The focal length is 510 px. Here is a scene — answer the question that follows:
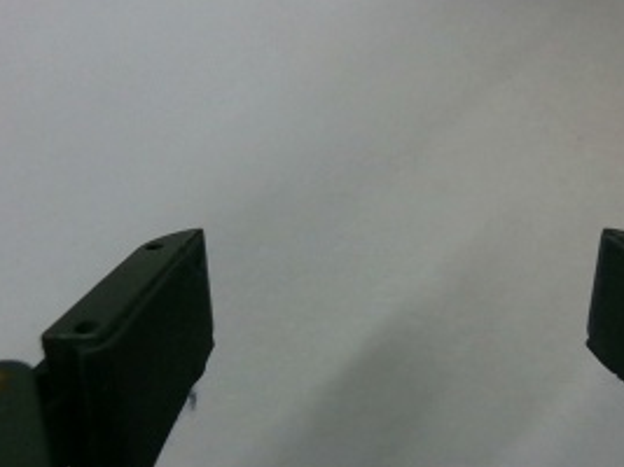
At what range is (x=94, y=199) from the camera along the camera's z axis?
19.3 centimetres

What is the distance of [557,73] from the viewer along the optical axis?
0.609 ft

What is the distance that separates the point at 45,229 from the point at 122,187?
0.098ft

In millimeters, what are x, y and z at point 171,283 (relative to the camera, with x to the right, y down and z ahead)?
(-22, 8, 84)

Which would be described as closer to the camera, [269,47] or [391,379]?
[391,379]

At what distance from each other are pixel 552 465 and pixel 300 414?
2.70 inches

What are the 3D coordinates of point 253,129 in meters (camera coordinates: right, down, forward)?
(-0.022, -0.040, 0.197)

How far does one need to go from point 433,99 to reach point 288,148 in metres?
0.058

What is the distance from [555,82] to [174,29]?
0.165 meters

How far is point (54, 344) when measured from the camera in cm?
6.9

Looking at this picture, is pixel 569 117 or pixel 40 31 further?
pixel 40 31

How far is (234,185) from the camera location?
0.609 ft

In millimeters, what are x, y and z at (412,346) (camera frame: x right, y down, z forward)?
(30, 33, 148)

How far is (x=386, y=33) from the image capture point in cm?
21.0

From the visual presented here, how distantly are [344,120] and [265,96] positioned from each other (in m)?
0.035

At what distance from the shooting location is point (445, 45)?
0.201m

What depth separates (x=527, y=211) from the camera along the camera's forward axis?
0.530 feet

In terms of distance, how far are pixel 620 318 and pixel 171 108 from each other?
17.8 centimetres

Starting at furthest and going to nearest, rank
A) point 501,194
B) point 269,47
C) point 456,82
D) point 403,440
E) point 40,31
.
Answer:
point 40,31 → point 269,47 → point 456,82 → point 501,194 → point 403,440

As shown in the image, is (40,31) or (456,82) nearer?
(456,82)

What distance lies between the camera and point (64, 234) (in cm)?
18.8

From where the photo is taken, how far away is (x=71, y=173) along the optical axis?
20.1 cm

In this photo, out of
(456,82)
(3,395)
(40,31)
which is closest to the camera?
(3,395)
